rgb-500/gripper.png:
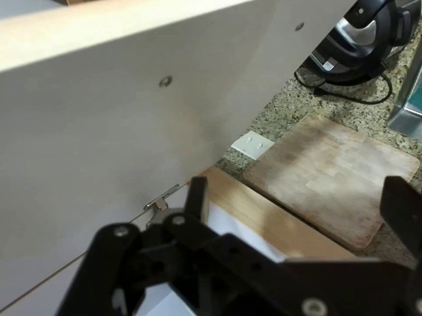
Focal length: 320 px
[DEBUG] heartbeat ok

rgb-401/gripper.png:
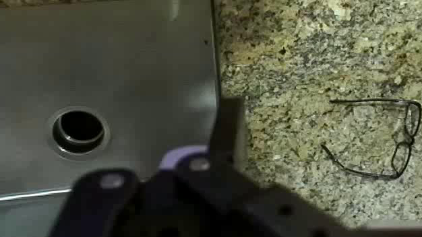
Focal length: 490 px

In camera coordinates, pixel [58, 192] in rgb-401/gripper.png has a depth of 39 inches.
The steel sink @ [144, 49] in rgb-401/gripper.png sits 34 inches from the camera.
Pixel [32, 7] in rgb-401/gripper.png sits 27 inches from the camera.
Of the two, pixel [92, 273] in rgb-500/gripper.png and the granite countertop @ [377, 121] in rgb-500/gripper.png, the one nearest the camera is pixel [92, 273] in rgb-500/gripper.png.
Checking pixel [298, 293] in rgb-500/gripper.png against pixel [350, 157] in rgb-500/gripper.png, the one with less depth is pixel [298, 293] in rgb-500/gripper.png.
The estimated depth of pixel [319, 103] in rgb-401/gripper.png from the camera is 30 inches.
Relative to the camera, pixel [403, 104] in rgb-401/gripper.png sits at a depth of 30 inches.
